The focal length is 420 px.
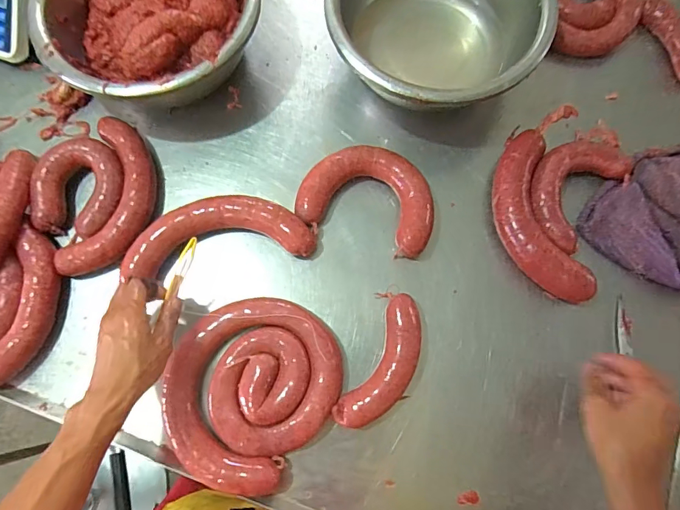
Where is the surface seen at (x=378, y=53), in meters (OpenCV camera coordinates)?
(0.058, -0.301, 0.628)

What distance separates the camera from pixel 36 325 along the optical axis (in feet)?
1.687

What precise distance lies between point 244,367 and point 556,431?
0.385 m

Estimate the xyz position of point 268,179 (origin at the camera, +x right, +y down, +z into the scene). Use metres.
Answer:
(-0.099, -0.104, 0.584)

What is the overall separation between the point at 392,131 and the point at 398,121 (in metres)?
0.017

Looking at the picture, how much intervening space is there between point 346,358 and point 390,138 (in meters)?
0.312

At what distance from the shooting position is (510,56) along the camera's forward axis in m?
0.579

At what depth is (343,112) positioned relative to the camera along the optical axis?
61.8 cm

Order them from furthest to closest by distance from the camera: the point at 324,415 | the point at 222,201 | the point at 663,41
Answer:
the point at 663,41
the point at 222,201
the point at 324,415

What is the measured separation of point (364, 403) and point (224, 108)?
1.502ft

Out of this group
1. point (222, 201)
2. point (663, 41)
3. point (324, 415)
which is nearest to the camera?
point (324, 415)

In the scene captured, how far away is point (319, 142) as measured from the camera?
0.607 m

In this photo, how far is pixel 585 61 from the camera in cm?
62.1

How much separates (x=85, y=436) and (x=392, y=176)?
432 millimetres

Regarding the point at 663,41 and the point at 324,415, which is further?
the point at 663,41

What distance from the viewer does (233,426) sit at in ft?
1.574

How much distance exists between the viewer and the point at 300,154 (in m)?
0.600

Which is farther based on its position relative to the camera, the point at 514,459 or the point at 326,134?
the point at 326,134

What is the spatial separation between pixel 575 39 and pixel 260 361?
2.036 ft

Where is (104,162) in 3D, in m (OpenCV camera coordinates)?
(-0.312, -0.122, 0.558)

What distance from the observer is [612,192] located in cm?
56.1

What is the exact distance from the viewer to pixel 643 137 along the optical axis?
1.917ft
